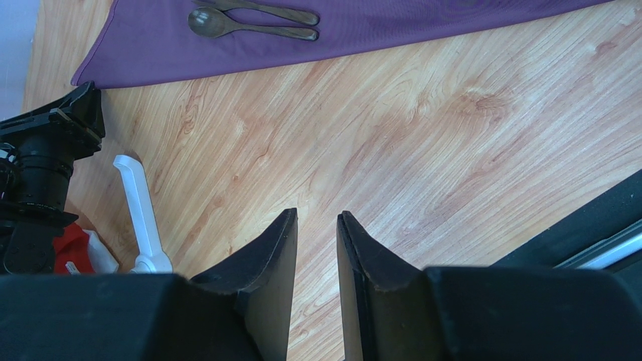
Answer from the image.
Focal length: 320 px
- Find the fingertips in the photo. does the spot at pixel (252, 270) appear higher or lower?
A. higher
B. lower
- B. lower
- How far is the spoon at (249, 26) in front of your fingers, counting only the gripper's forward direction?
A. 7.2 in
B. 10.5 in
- B. 10.5 in
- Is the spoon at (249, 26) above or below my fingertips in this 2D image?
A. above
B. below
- A. above
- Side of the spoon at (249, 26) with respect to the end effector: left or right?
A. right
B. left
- B. left
